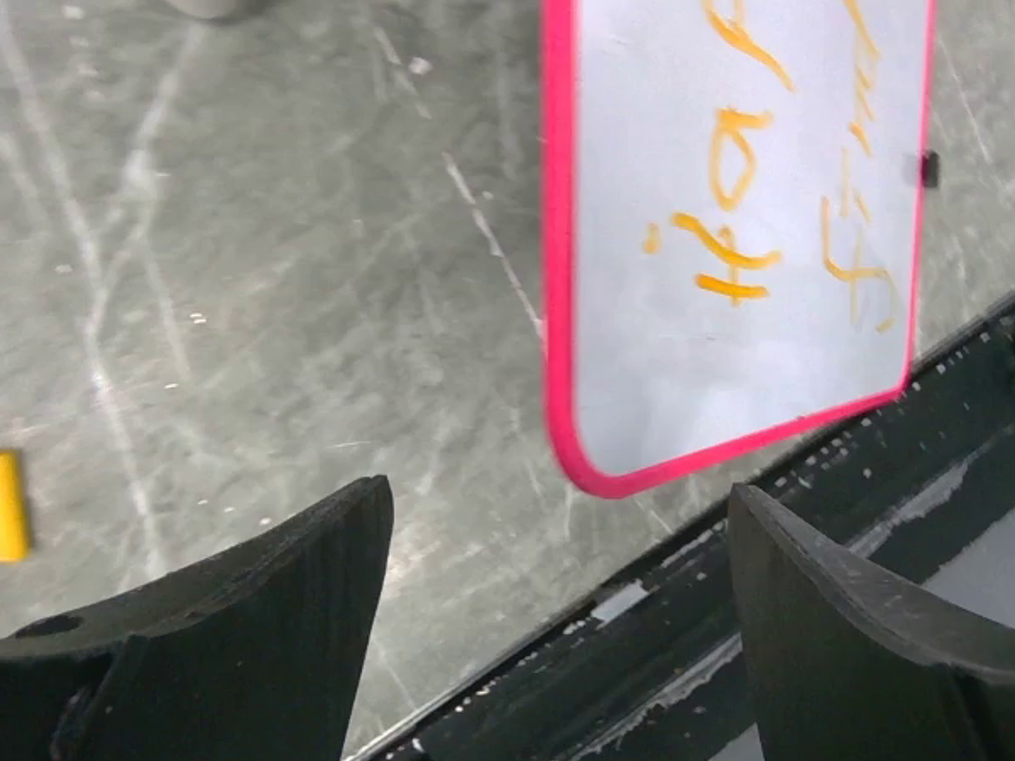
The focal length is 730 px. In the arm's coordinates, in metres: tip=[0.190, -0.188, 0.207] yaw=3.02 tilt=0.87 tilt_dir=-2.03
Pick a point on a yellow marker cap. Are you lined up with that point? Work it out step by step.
Yellow marker cap: at (0, 499)
Spot straight below the gripper: (419, 414)
Gap right in the picture: about -0.160 m
Gap up in the picture: about -0.029 m
Picture right, in the arm's axes = (cos(yaw), sin(yaw)) = (cos(3.02), sin(3.02)) = (-0.993, 0.121)
Picture up, in the arm's axes = (-sin(yaw), cos(yaw)) = (-0.121, -0.993)
Move = gap right * picture right + gap up * picture up = -0.160 * (-0.993, 0.121) + (-0.029) * (-0.121, -0.993) = (0.162, 0.009) m
New position = tip + move = (0.190, -0.188) + (0.162, 0.009) = (0.352, -0.179) m
Length of the move = sqrt(0.162^2 + 0.009^2) = 0.162 m
Lined up (within 0.02 m)? 0.162 >= 0.02, so no
